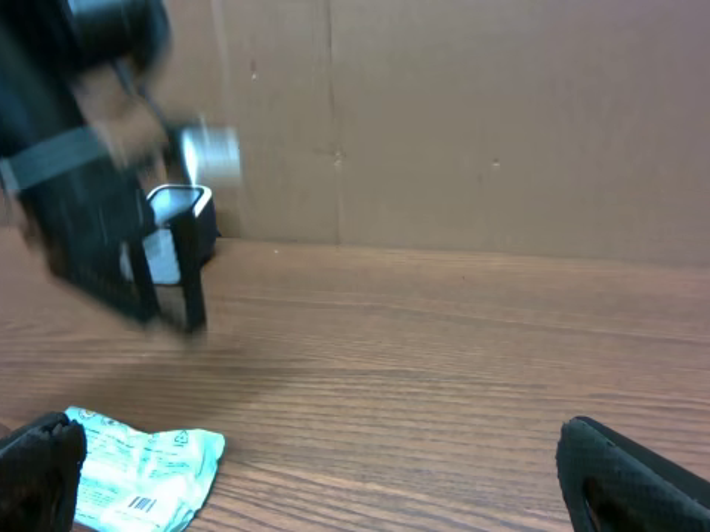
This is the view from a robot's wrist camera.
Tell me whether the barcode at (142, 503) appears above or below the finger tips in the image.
below
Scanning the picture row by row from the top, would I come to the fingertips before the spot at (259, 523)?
yes
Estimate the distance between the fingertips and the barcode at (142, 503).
23.9 cm
